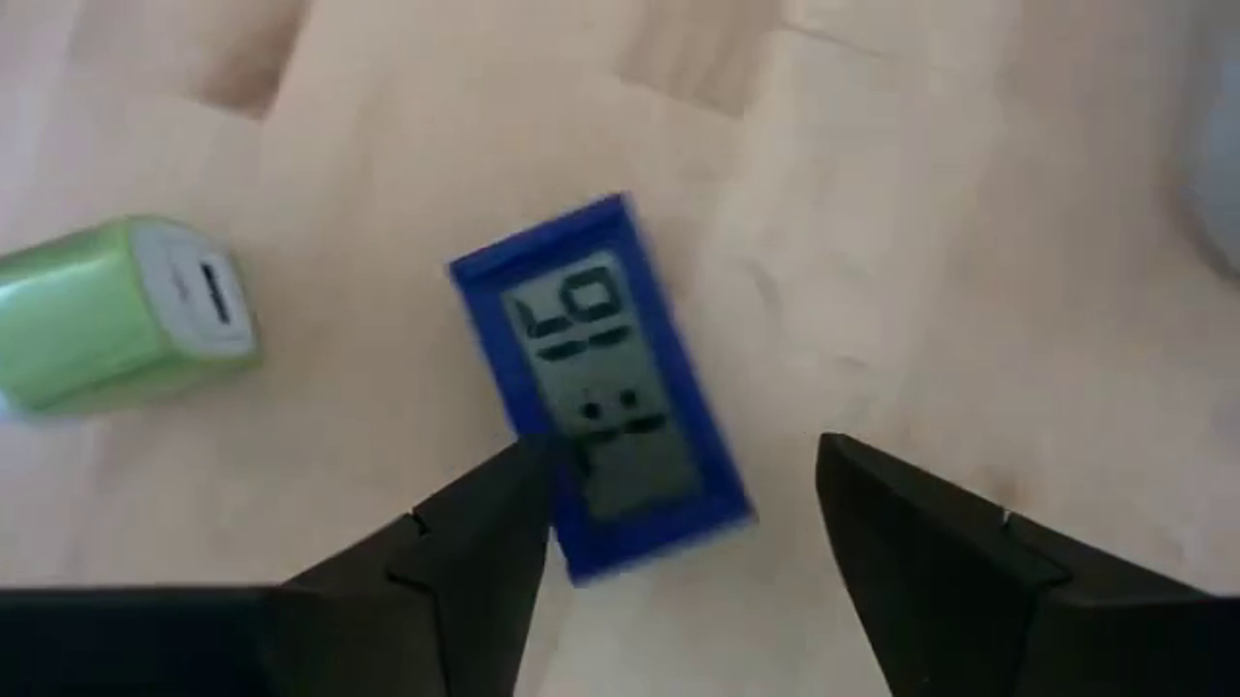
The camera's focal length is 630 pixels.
Q: I need the actual distance from the green block at (126,308) to the display at (603,388), not the on-screen one. Measure in cm.
A: 8
Q: How long is the display physically, in cm?
A: 6
Q: What gripper opening do I need for the display, in cm?
A: 3
Q: From this vantage point, how far off is the display, in cm?
A: 11
Q: From the camera, how far is the green block, in cm?
A: 10
